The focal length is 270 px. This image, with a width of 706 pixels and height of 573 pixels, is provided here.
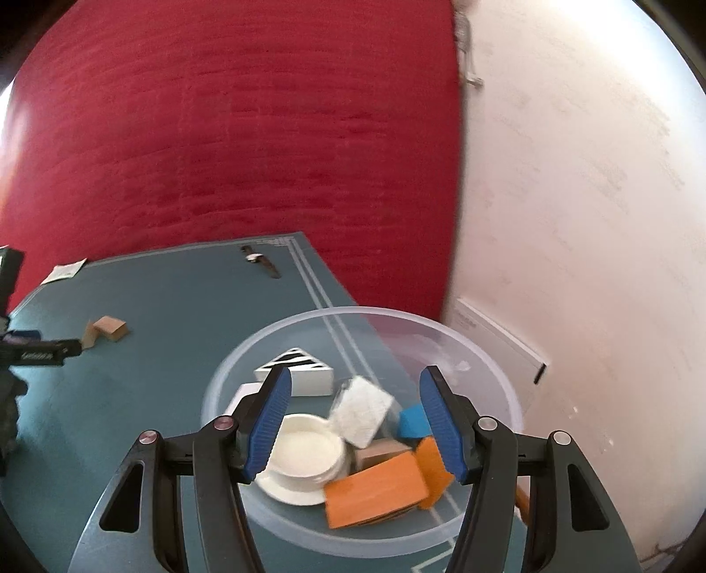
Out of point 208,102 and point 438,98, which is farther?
point 438,98

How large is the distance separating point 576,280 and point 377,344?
1.707 feet

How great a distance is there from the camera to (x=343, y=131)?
59.6 cm

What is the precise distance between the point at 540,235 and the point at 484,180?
259 mm

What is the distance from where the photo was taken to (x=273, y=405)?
0.092 meters

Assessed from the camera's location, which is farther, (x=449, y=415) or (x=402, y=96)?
(x=402, y=96)

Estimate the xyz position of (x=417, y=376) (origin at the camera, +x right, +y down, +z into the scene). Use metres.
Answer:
(0.060, 0.071, 0.240)

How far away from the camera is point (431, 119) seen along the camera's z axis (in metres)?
0.645

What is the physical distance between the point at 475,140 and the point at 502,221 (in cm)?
28.4

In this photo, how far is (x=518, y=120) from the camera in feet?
1.671

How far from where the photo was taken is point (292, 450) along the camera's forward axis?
0.464 ft

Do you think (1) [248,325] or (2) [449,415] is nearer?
(2) [449,415]

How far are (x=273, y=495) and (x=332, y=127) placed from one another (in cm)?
71.4

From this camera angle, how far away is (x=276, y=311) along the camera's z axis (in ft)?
1.090

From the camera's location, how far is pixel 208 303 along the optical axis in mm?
342

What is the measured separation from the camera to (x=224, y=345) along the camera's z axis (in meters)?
0.265

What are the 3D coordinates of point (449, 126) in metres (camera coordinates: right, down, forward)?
(0.299, -0.531, 0.675)

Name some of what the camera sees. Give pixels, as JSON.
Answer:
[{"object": "clear plastic bin", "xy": [494, 379]}]
